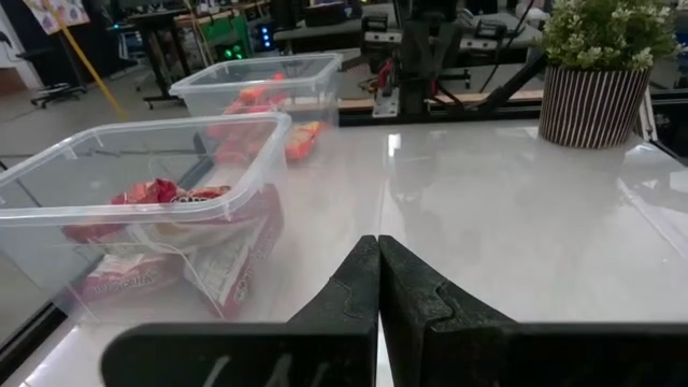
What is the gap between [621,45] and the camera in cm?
45.3

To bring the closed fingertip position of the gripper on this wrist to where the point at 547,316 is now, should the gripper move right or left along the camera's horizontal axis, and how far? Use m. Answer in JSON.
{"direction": "right", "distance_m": 0.162}

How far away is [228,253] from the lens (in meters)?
0.284

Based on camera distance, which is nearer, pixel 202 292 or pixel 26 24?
pixel 202 292

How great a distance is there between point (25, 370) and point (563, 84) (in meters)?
0.715

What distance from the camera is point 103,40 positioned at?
16.332ft

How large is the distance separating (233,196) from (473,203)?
31.9cm

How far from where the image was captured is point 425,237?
400mm

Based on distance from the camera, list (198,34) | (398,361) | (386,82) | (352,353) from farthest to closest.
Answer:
(198,34), (386,82), (398,361), (352,353)

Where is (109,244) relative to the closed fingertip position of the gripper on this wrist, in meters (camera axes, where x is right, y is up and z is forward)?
(-0.193, -0.018, 0.156)

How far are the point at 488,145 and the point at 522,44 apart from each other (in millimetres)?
551

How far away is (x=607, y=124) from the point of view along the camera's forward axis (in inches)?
19.93

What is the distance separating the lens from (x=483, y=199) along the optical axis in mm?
452

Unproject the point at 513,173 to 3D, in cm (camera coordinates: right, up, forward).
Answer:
(23.8, 3.3, 49.5)

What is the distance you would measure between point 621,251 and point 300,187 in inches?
15.62

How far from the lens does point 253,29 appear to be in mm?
4896

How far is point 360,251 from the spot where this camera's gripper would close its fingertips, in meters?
0.018

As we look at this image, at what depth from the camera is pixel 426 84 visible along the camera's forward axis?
2.210 ft

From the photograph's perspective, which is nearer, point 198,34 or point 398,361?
point 398,361

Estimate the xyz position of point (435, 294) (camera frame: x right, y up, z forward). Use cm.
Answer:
(1.8, -1.9, 6.9)

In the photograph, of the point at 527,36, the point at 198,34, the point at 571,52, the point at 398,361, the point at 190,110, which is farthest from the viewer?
the point at 198,34

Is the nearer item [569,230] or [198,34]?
[569,230]

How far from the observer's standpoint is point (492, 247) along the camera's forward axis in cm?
37.4

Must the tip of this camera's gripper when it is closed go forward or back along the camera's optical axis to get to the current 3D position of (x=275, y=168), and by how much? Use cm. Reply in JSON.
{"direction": "forward", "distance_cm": 22.9}

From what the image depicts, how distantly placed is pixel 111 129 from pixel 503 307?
45.5 cm

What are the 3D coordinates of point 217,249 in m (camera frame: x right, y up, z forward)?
(-0.102, -0.042, 0.274)
